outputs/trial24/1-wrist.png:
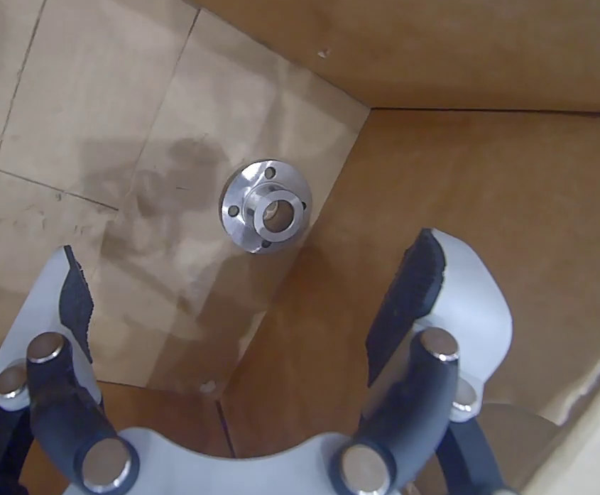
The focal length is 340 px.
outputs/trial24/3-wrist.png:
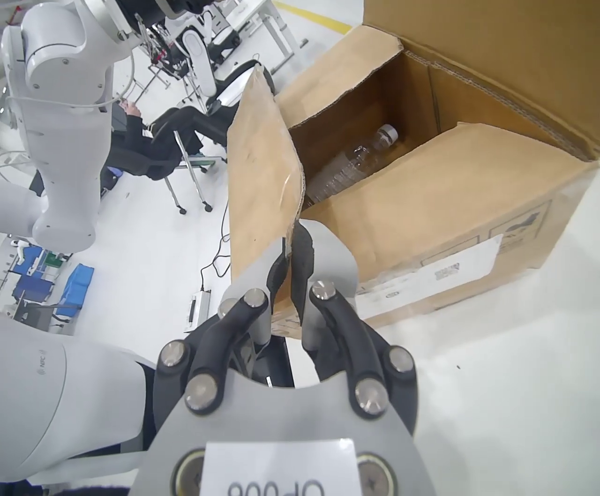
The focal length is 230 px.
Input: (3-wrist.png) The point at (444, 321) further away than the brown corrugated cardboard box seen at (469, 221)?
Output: yes
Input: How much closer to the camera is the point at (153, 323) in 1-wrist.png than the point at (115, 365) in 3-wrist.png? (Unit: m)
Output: 0.198
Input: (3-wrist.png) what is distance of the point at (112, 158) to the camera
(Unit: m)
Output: 1.441
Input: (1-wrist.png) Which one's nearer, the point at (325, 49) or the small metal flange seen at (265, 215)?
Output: point at (325, 49)
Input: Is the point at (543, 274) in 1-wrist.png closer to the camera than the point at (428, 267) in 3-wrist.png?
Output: yes
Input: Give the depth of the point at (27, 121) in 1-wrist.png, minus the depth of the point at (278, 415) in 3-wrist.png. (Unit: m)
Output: 0.081
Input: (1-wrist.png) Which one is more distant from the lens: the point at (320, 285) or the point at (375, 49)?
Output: point at (320, 285)
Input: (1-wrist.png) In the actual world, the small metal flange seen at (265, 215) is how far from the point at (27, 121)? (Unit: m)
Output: 0.129
